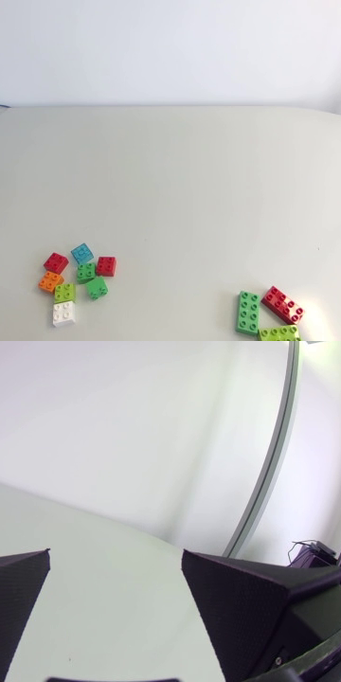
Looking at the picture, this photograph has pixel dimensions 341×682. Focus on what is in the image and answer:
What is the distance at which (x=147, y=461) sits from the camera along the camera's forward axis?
785 mm

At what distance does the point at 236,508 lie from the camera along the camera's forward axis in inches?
38.57

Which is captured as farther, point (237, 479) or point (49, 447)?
point (237, 479)

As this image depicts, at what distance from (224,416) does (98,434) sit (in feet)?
1.681

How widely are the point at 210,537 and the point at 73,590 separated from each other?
0.724 metres

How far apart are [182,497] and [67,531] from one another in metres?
0.473

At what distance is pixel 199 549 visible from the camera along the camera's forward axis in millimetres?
987

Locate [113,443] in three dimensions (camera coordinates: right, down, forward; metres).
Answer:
(-0.198, -0.242, 0.722)

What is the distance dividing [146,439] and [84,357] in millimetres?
387

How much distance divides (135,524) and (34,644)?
25.85 inches

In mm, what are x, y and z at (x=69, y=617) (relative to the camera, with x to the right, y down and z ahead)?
(-155, 179, 297)

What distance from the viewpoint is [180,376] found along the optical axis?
28.11 inches

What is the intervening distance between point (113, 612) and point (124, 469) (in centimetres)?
53.6

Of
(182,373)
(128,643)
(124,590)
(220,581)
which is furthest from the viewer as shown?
(182,373)

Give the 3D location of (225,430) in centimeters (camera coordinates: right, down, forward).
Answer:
(24.1, -32.9, 84.4)

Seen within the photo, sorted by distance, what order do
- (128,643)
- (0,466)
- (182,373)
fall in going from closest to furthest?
(128,643), (0,466), (182,373)

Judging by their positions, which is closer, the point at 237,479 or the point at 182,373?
the point at 182,373

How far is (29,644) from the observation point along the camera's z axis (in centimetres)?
20.7

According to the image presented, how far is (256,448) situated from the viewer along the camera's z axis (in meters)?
0.919

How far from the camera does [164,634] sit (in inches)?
14.35

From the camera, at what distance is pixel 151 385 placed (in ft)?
2.278

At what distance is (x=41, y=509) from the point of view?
60.7 cm

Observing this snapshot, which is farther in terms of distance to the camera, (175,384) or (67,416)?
(175,384)
